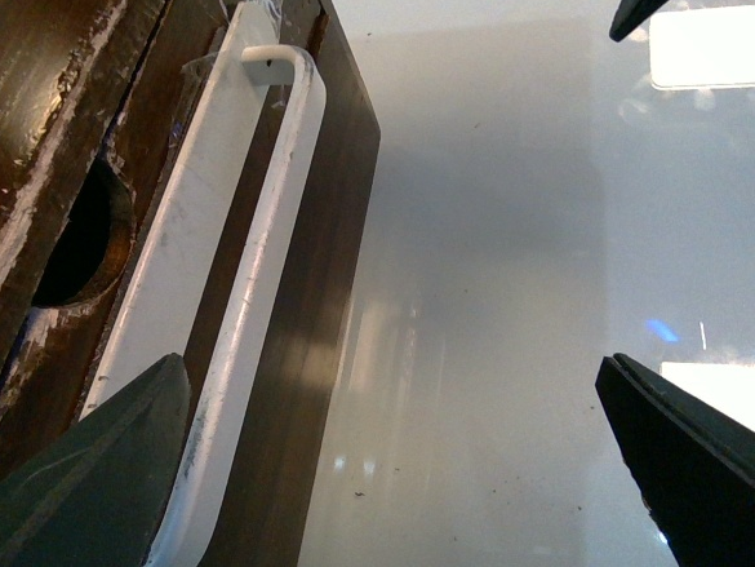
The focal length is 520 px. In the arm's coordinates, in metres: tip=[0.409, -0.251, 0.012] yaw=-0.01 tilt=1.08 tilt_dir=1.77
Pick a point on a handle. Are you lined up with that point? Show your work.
Handle: pixel (240, 297)
Where the gripper would land, going straight down: (487, 484)
Offset right in the picture ≈ -0.043 m
Offset up in the picture ≈ 0.029 m
Picture right, in the arm's axes = (cos(yaw), sin(yaw)) = (cos(-0.01), sin(-0.01)) = (1.000, -0.010)
Picture up, in the arm's axes = (-sin(yaw), cos(yaw)) = (0.010, 1.000)
Move = offset right × picture right + offset up × picture up = -0.043 × (1.000, -0.010) + 0.029 × (0.010, 1.000) = (-0.043, 0.029) m
Goal = tip + move = (0.409, -0.251) + (-0.043, 0.029) = (0.366, -0.222) m
Distance to move = √((-0.043)² + 0.029²) = 0.052 m
Lined up (within 0.02 m)? 0.052 ≥ 0.02, so no
